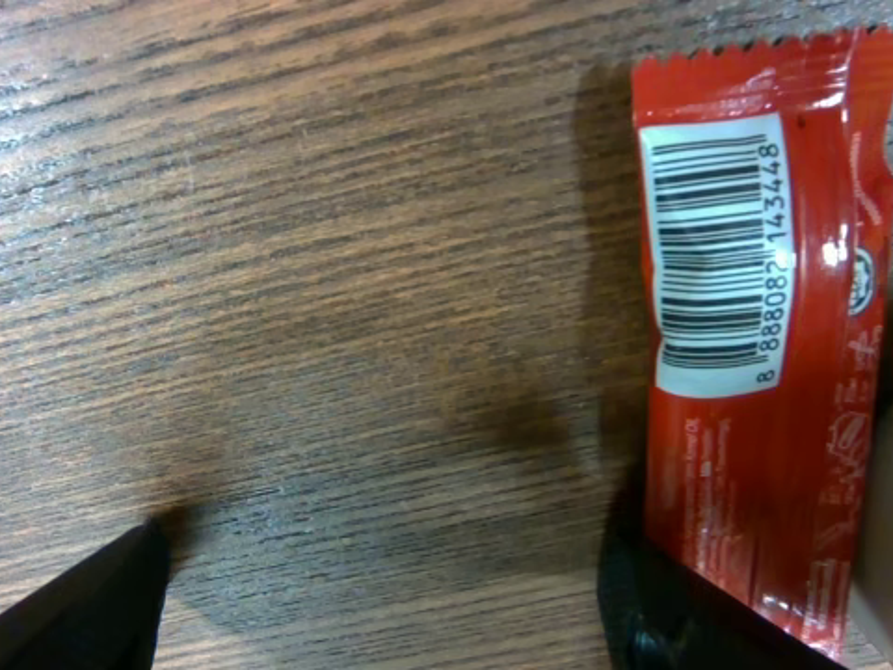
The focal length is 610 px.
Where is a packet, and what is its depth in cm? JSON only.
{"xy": [758, 114], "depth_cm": 6.7}
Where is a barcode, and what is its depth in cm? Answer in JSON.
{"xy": [717, 168], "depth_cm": 6.7}
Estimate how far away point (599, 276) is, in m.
0.08
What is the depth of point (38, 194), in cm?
7.6
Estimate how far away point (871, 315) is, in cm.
7.3
